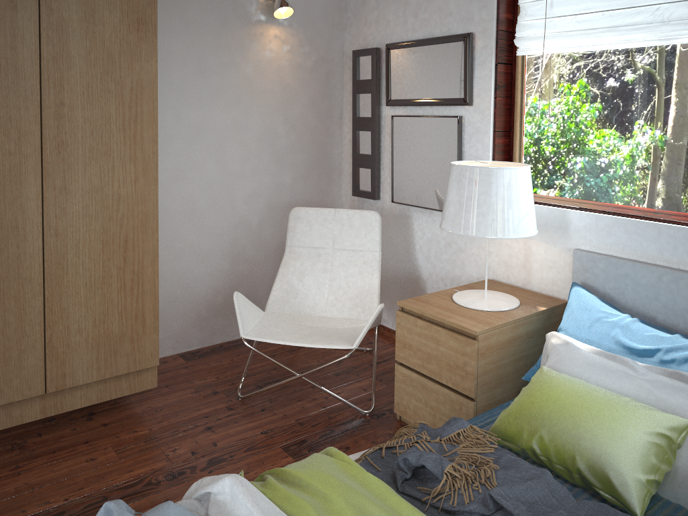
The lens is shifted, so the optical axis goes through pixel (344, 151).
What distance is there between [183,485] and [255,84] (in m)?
2.04

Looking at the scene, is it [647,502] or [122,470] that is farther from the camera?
[122,470]

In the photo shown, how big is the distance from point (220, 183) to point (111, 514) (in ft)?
6.65

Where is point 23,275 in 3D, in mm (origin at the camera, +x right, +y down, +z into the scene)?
(-1175, 453, 2152)

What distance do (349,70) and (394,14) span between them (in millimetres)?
504

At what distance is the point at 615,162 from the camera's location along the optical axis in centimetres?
250

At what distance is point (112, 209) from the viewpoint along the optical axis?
7.66 ft

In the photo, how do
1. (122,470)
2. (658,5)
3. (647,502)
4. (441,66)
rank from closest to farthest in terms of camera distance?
(647,502) → (122,470) → (658,5) → (441,66)

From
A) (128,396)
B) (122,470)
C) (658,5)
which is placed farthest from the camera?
(128,396)

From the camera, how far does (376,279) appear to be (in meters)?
2.96

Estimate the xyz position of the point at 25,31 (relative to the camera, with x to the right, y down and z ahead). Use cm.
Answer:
(-115, -43, 211)

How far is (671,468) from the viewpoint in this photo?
1.53 metres

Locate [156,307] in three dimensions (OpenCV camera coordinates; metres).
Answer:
(-0.79, 0.65, 2.47)

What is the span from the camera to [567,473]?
1587 millimetres

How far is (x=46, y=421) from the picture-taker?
245 cm

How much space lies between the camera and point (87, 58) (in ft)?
7.37

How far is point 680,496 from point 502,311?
92 cm

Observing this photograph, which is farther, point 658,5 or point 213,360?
point 213,360

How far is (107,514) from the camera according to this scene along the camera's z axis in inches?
53.4

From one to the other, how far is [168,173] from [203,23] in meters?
0.82

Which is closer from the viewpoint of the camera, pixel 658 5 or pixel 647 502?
pixel 647 502

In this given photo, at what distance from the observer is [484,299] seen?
2468mm

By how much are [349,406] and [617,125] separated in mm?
1661
